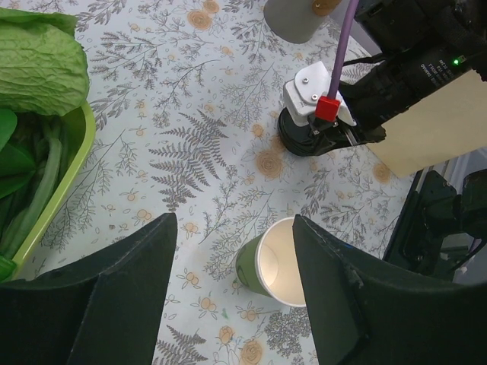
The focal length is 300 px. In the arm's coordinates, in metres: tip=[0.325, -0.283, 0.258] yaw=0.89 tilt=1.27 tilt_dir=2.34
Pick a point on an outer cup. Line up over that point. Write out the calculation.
Outer cup: pixel (266, 264)
Spot straight below the gripper: (166, 267)
Offset right in the picture ≈ 0.130 m
Offset up in the picture ≈ 0.010 m
Picture right, in the arm's axes = (cos(yaw), sin(yaw)) = (cos(0.89), sin(0.89)) = (0.629, 0.777)
Picture up, in the arm's axes = (-sin(yaw), cos(yaw)) = (-0.777, 0.629)
Move = offset right × picture right + offset up × picture up = 0.130 × (0.629, 0.777) + 0.010 × (-0.777, 0.629) = (0.074, 0.107) m
Target = tip + move = (0.325, -0.283) + (0.074, 0.107) = (0.399, -0.176) m
Length of the move = √(0.074² + 0.107²) = 0.130 m
Lined up before moving (within 0.02 m)? 0.130 ≥ 0.02, so no
